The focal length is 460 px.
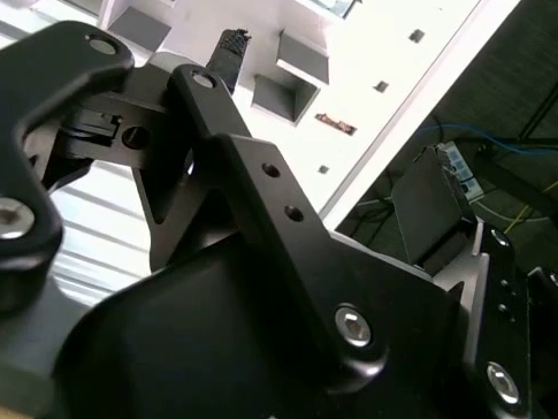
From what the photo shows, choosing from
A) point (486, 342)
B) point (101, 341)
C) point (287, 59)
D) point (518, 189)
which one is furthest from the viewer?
point (518, 189)

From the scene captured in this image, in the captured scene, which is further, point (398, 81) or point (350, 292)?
point (398, 81)

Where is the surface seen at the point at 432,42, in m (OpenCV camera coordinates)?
(0.097, -0.106, 0.282)

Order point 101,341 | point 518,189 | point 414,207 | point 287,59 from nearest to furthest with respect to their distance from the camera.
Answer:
point 101,341 → point 414,207 → point 287,59 → point 518,189

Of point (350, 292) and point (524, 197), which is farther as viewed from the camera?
point (524, 197)

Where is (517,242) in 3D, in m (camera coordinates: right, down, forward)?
(0.791, 0.109, 1.479)

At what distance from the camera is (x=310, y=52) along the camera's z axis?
277 mm

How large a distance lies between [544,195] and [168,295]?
1512 mm

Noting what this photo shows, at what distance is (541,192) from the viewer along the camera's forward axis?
133.4cm

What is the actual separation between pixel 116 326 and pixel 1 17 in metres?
0.30

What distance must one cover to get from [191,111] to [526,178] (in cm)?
143.5

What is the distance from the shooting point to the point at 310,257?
0.08m

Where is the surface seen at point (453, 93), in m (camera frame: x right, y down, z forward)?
(0.458, -0.302, 1.164)

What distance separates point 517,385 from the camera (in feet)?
0.25

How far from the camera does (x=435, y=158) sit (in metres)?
0.15

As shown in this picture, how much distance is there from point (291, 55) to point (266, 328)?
0.21 m

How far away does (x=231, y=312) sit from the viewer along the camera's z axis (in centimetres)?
7.2

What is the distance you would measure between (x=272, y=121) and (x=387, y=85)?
8.4cm

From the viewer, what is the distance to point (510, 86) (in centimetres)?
113.7

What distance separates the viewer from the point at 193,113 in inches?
3.92

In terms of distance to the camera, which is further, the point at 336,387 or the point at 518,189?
the point at 518,189

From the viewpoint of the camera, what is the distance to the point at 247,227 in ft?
0.27

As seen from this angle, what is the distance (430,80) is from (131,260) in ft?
1.01
